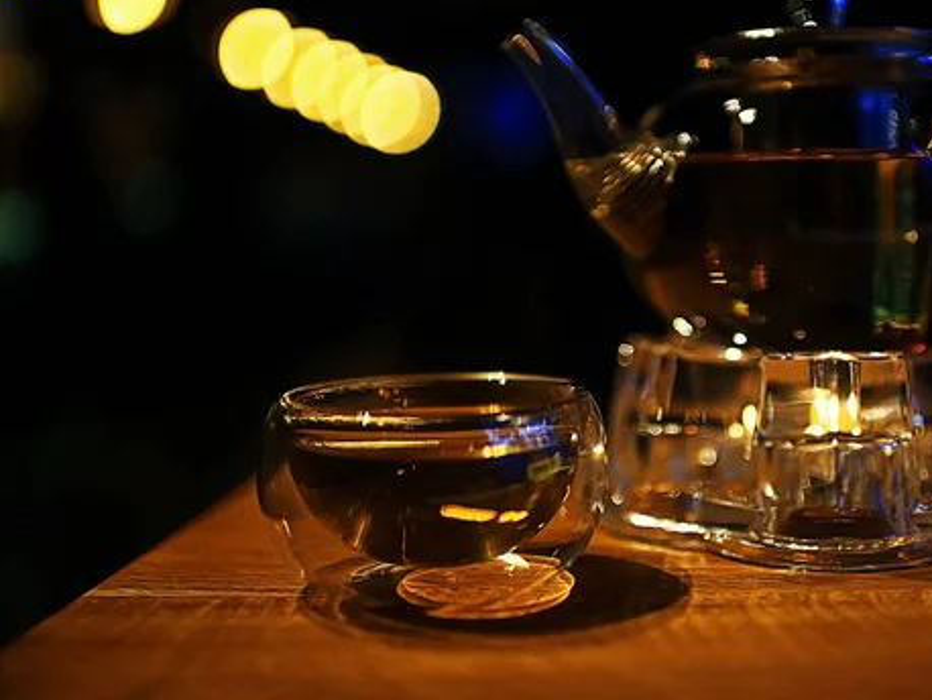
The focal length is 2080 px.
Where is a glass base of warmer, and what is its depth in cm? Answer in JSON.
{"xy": [833, 475], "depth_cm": 60.2}
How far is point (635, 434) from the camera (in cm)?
66.7
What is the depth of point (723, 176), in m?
0.62
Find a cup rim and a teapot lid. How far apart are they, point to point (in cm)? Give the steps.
Cup rim: at (487, 407), depth ≈ 61.0 cm
Teapot lid: at (819, 39), depth ≈ 62.4 cm
Difference in the image plane ≈ 14.7 cm
Depth difference = 62.4 - 61.0 = 1.4 cm
Distance = √(difference in the image plane² + depth difference²) = √(14.7² + 1.4²) = 14.8 cm
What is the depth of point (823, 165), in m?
0.61
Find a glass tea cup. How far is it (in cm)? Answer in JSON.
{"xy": [438, 491], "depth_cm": 54.2}
